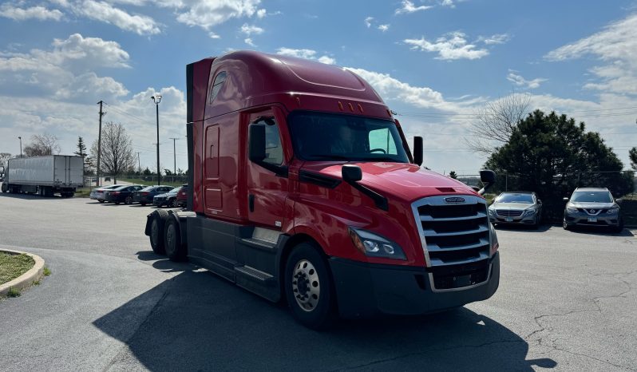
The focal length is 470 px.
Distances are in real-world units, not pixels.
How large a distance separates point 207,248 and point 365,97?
3.48 m

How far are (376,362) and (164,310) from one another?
9.68 feet

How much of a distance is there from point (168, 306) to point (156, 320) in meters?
0.60

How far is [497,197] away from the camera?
62.8ft

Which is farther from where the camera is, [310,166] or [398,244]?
[310,166]

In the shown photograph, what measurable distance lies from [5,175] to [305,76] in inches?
2340

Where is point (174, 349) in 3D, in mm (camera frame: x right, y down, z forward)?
(-1409, 1596, 4594)

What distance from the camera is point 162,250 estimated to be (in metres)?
10.1

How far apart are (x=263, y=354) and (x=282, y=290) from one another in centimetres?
121

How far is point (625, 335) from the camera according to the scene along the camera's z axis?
508 centimetres

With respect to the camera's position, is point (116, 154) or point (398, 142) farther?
point (116, 154)

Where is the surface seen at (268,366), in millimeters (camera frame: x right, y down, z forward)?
(-442, 1601, 4160)

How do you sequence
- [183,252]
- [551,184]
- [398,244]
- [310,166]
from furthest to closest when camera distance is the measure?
[551,184]
[183,252]
[310,166]
[398,244]

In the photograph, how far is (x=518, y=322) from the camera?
5.49 meters

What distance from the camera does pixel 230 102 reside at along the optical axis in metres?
7.08

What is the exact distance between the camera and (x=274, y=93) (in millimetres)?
6094

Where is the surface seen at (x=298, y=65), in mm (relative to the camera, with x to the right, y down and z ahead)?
(-285, -1692, 6574)

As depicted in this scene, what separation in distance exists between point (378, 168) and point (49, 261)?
23.4ft

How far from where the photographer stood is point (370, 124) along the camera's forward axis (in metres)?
6.34

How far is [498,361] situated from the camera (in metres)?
4.32

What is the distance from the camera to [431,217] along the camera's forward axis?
464 centimetres

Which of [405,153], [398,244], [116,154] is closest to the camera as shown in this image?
[398,244]
